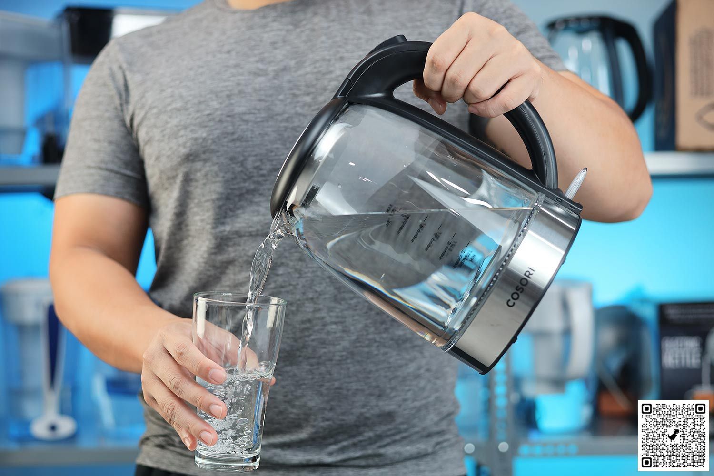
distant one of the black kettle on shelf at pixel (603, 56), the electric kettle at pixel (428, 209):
black kettle on shelf
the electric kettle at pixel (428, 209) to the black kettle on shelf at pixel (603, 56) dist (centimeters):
86.7
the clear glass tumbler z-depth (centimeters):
74.5
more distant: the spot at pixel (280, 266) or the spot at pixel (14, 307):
spot at pixel (14, 307)
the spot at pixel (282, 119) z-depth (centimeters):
92.4
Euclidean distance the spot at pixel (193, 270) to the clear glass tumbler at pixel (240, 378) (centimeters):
22.8
